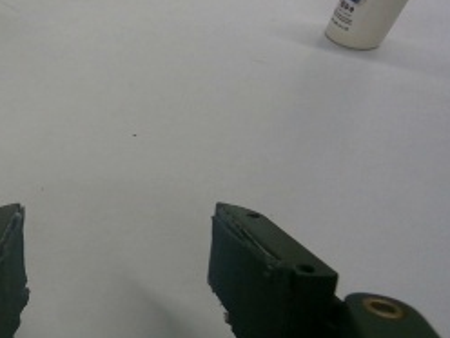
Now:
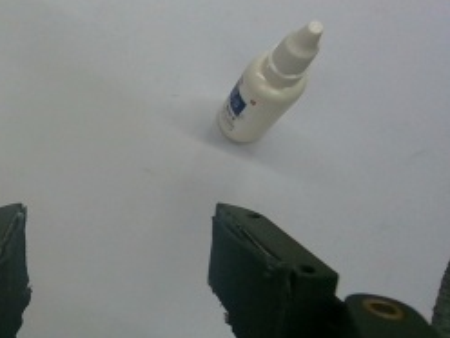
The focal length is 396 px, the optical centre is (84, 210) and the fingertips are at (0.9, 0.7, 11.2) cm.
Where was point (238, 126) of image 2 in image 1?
[355, 23]
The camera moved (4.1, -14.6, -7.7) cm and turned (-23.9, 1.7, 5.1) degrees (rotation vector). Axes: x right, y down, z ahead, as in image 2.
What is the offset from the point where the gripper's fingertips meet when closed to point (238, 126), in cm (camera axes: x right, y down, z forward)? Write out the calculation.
In image 1: (355, 23)
Lens distortion: small
With the camera's turn undone = (355, 23) rotated by (23.9, -1.7, -5.1) degrees = (408, -277)
Parallax in y = -277 - 126 = -403 px
Pixels from centre = -277 - 210 = -487 px
Depth = (focal length * move down - pixels from centre * move ahead) / parallax = (396 * (-14.6) - (-487) * (-7.7)) / (-403) = (-5781.6 - 3749.9) / (-403) = -9531.5 / (-403) = 23.7 cm
Right of the camera = (x - centre x) * depth / focal length = (238 - 84) * 23.7 / 396 = 9.2 cm
Down from the camera = (y - centre y) * depth / focal length = (126 - 210) * 23.7 / 396 = -5.0 cm
From the fingertips = (right, down, depth) - fingertips = (9.2, -5.0, 23.7) - (0.9, 0.7, 11.2) = (8.3, -5.7, 12.5) cm
Would the fingertips close on that exact spot? no
